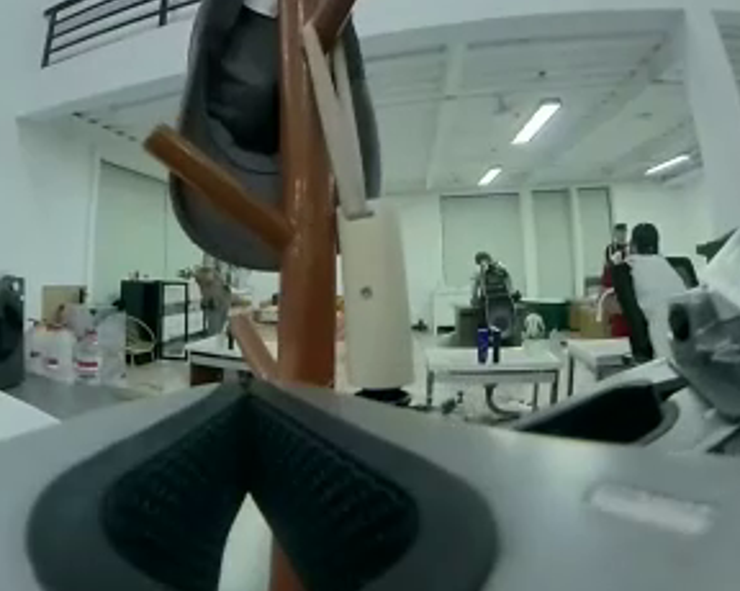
Does the point at x=507, y=245 appear closer to the camera than the point at x=127, y=14 in this picture?
Options: Yes | No
No
What depth would a depth sensor at the camera report for the point at x=129, y=438?
Options: 0.08 m | 0.11 m
0.08 m
Estimate the camera's range to the point at x=229, y=242.
Options: 0.21 m | 0.14 m | 0.07 m | 0.10 m
0.21 m
How far does the point at x=476, y=80 sit from the point at x=458, y=245?
Options: 3.73 m | 6.04 m
3.73 m
Tell me the distance from the viewpoint to the point at x=371, y=39.
Options: 1.45 m | 2.91 m | 2.06 m
2.06 m
